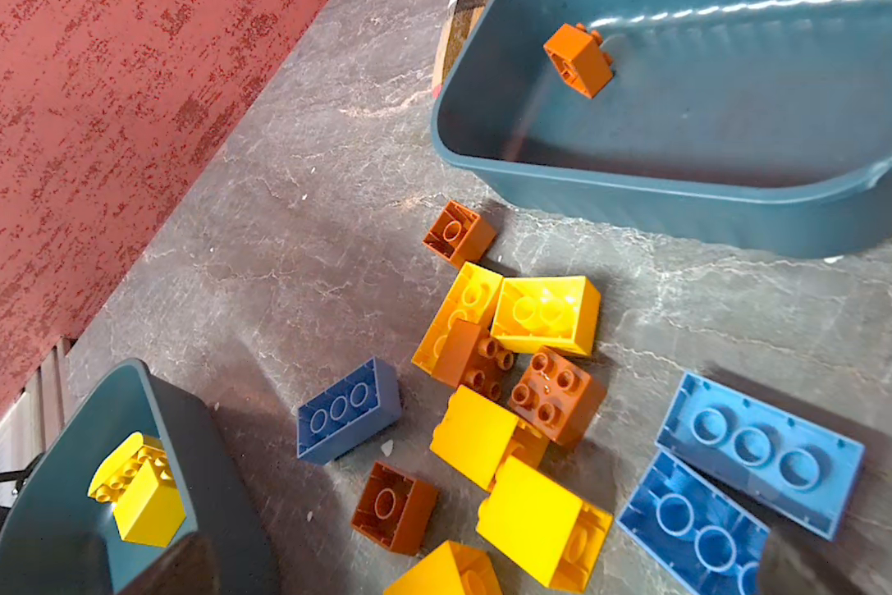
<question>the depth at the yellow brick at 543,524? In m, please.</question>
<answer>Around 0.214 meters.</answer>
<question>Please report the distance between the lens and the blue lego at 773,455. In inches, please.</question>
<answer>The blue lego at 773,455 sits about 7.9 inches away.</answer>
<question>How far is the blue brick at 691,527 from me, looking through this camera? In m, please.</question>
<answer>Somewhere near 0.192 meters.</answer>
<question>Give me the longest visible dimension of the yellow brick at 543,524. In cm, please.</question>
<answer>I make the yellow brick at 543,524 about 5.0 centimeters.</answer>
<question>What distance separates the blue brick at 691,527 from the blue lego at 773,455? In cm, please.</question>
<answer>I get 4.0 centimeters.</answer>
